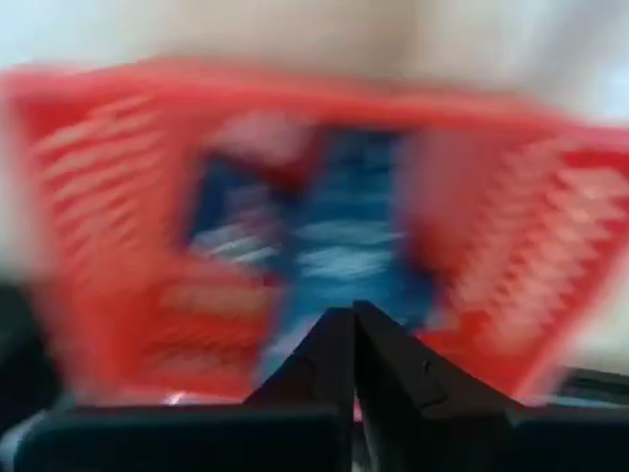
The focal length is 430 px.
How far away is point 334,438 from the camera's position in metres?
0.04

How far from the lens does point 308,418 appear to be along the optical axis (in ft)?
0.12

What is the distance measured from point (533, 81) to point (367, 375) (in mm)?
126

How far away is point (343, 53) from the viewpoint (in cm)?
14.6

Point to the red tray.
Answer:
(95,197)

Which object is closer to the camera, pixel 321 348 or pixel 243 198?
pixel 321 348

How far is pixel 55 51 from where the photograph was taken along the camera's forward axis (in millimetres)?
146

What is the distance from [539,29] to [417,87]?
42mm

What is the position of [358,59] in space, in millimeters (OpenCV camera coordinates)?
(15, -61, 147)

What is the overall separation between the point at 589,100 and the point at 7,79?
0.21 meters

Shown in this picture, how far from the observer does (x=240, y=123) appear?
0.16 meters

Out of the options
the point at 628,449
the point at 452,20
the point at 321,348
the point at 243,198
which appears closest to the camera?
the point at 628,449

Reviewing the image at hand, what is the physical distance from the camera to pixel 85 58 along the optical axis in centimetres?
14.8

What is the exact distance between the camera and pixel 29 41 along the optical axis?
144 mm

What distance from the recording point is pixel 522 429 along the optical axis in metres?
0.04

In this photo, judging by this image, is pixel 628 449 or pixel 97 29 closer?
pixel 628 449

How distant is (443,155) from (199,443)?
150mm

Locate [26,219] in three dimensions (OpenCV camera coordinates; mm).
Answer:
(-133, -8, 193)
